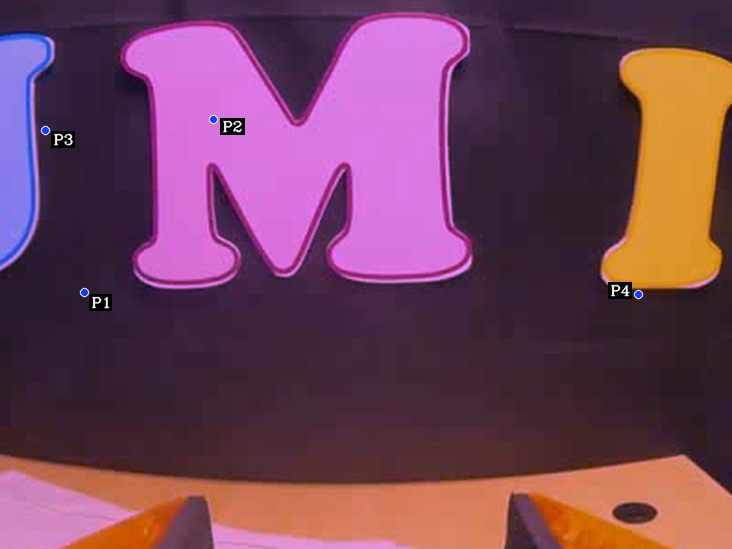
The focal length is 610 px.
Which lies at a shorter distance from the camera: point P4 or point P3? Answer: Point P3.
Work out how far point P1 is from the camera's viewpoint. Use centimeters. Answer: About 61.2 cm.
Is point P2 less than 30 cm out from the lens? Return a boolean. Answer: False
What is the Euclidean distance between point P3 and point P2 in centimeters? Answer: About 20.0 cm.
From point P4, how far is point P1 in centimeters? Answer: About 63.7 cm.
